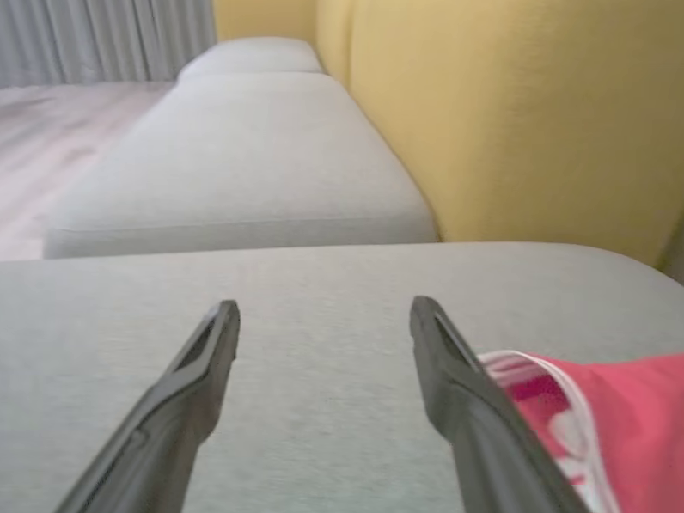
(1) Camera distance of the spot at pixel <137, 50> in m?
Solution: 3.20
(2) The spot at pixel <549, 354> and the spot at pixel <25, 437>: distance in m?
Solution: 0.33
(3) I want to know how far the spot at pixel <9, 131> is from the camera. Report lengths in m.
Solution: 2.10
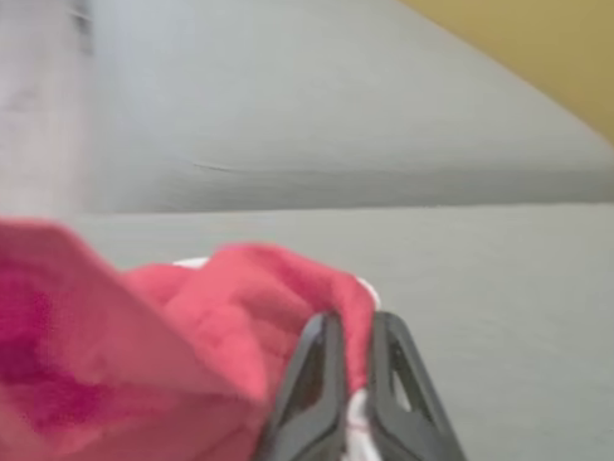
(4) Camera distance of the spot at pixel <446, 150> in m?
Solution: 0.61
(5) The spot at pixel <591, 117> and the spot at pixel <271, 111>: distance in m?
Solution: 0.47
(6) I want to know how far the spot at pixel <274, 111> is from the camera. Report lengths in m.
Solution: 0.60
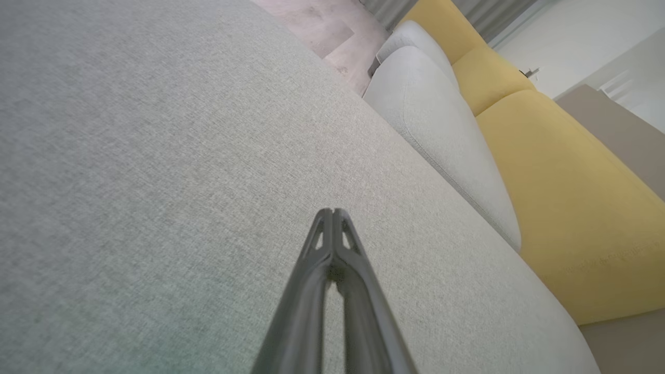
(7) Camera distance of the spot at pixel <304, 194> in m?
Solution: 0.19
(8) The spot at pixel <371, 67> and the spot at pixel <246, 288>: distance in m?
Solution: 1.90
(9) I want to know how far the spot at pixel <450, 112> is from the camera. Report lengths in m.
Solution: 0.84
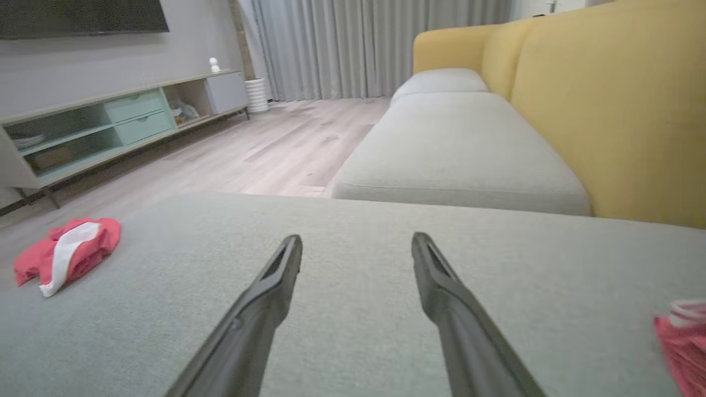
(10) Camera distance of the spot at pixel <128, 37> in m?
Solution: 2.02
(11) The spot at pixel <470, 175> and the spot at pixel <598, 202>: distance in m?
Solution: 0.26
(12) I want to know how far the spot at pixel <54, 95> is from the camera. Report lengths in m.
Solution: 1.64
